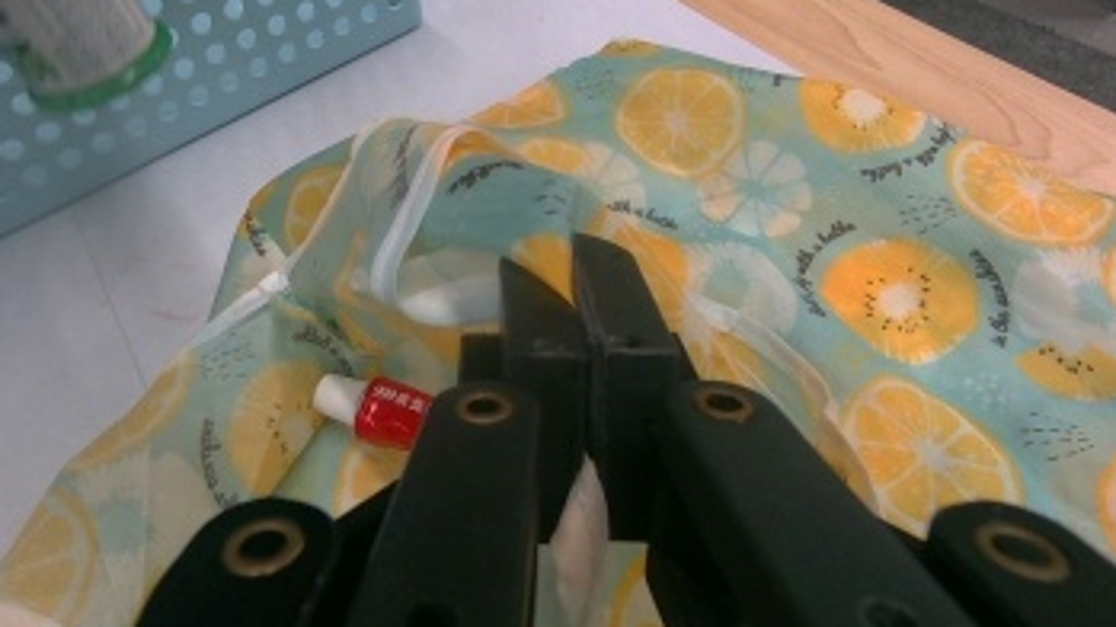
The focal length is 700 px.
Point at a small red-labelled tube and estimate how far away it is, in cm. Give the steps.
Pixel: (378, 407)
Opposite edges: (360, 435), (379, 378)
Size in the image = √((379 - 360)² + (435 - 378)²) = 60 px
True size ≈ 1.8 cm
Distance from the camera = focal length · true size / size in the image = 700 · 1.8 / 60 = 21.0 cm
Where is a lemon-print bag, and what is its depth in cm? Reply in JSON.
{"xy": [890, 279], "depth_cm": 24.0}
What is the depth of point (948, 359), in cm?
22.2
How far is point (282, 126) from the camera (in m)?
0.327
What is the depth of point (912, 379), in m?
0.221
